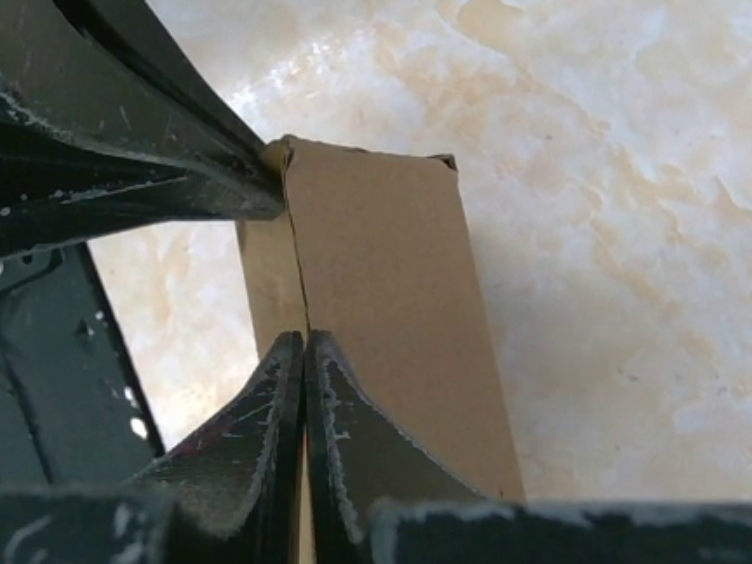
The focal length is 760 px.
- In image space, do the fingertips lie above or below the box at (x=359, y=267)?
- Below.
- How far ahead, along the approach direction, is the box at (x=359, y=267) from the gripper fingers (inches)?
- 1.4 inches.
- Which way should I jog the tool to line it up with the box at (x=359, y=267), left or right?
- Right.
